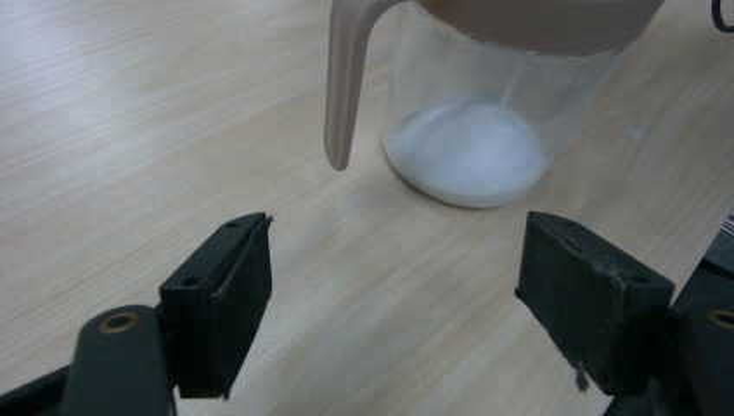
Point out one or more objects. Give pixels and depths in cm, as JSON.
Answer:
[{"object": "jar", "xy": [485, 113], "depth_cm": 12.7}]

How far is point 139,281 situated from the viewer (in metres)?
0.136

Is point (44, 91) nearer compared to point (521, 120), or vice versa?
point (521, 120)

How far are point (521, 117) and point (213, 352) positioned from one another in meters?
0.114

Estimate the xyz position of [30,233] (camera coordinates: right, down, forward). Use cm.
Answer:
(-13.1, 1.0, 14.5)

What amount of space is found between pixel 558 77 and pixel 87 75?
23.0 cm

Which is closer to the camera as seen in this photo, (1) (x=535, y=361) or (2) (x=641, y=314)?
(2) (x=641, y=314)

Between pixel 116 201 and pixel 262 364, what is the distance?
3.72 inches

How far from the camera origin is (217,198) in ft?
0.527

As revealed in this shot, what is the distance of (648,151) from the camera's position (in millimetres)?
198

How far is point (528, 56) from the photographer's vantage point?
106 millimetres

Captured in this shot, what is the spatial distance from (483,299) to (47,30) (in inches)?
11.31

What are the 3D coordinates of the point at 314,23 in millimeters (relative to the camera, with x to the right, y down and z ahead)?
(-36, -124, 251)

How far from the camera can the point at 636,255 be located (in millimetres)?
158

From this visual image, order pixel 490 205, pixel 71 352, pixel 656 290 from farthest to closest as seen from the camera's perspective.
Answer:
pixel 490 205 → pixel 71 352 → pixel 656 290

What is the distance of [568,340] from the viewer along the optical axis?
0.256ft

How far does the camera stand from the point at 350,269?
14.5 cm

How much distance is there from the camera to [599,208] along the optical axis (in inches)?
6.79
